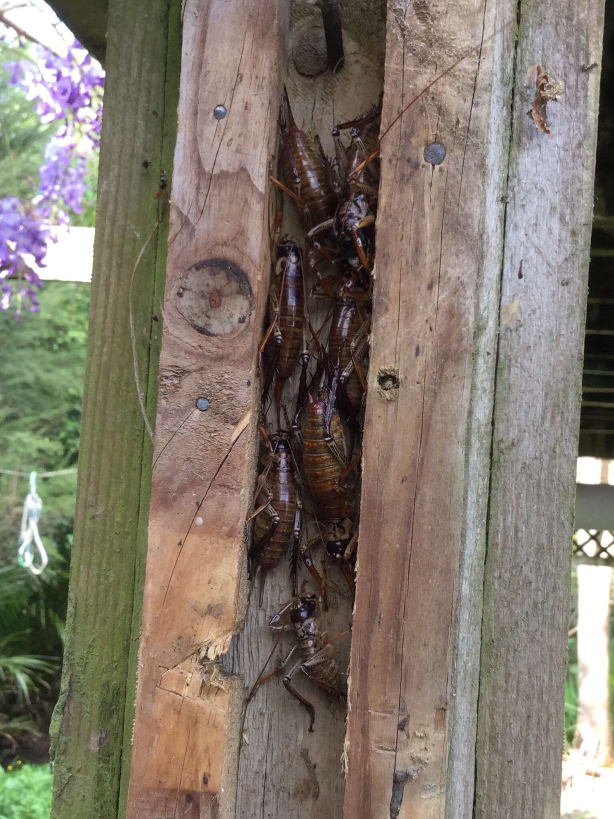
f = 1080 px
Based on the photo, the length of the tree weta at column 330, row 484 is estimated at 78 mm.
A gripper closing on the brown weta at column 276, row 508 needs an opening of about 15 mm.
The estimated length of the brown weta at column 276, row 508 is 61 mm.
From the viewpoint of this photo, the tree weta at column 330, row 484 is 374 mm away.
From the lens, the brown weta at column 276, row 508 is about 375 mm away.
